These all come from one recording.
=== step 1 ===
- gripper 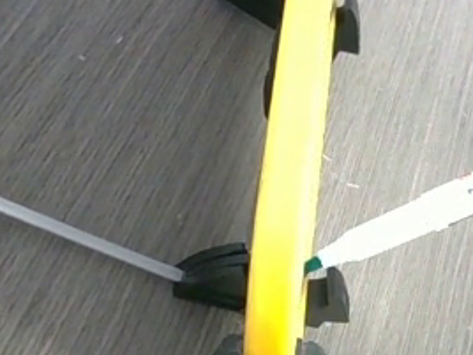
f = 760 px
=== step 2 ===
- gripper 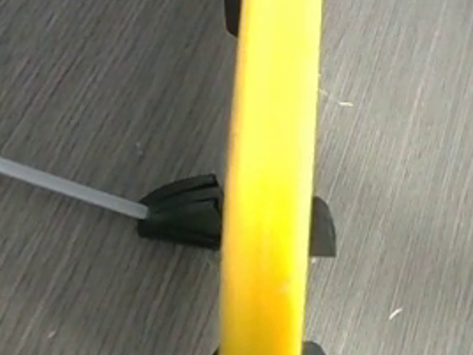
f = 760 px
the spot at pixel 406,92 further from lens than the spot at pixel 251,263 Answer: yes
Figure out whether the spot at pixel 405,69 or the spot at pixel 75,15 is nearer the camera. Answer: the spot at pixel 75,15
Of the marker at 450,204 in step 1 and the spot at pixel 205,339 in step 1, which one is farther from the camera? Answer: the spot at pixel 205,339 in step 1
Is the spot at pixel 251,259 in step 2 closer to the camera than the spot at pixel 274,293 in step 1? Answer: yes
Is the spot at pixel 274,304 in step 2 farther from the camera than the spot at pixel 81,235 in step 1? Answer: no
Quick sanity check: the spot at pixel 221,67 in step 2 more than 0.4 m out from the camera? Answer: no
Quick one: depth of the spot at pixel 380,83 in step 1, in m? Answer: 0.428 m
